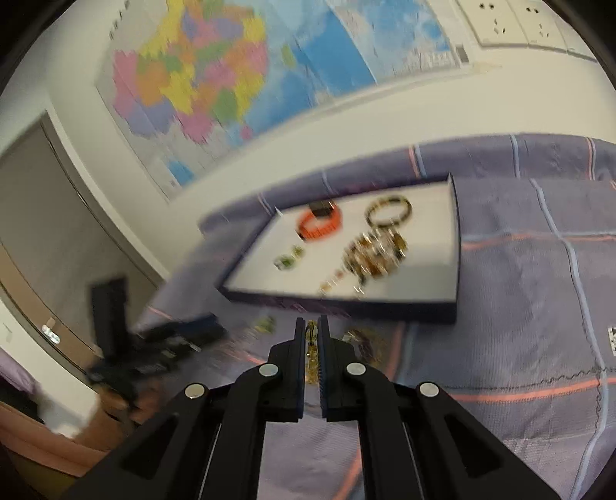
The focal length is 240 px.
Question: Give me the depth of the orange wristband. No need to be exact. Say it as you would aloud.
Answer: thirty-one centimetres

